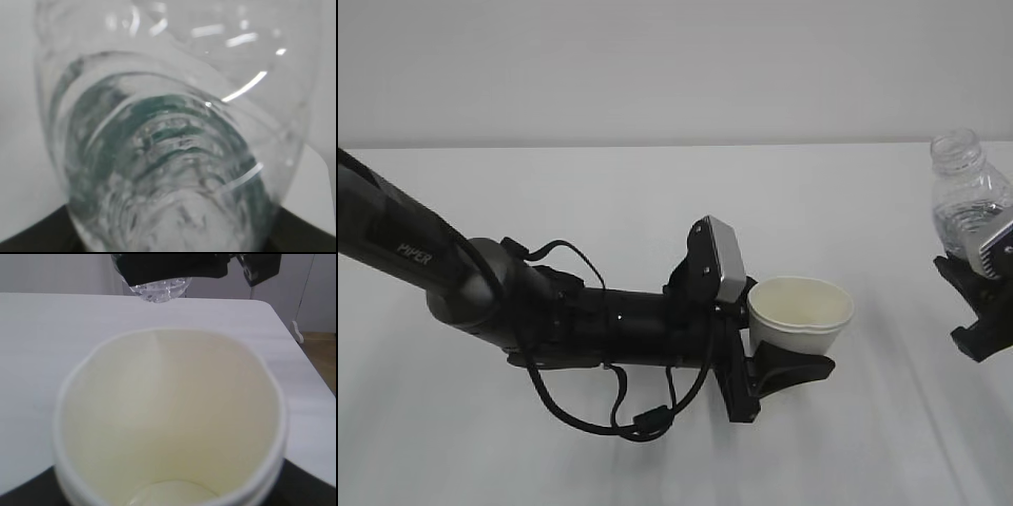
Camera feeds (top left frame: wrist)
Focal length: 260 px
Of point (313, 156) and point (56, 232), the one sitting further away is point (313, 156).
The camera's distance to point (4, 52) comes out to 27.8 centimeters.
Depth-wise, of point (32, 235) and point (213, 25), the nearer is point (32, 235).
The z-distance from the camera to point (278, 243) is 6.0 centimeters.
Along the camera's viewing axis, point (314, 165) is 47.2 centimeters out.
distance from point (32, 235) to point (4, 52) is roughly 27.3 centimeters
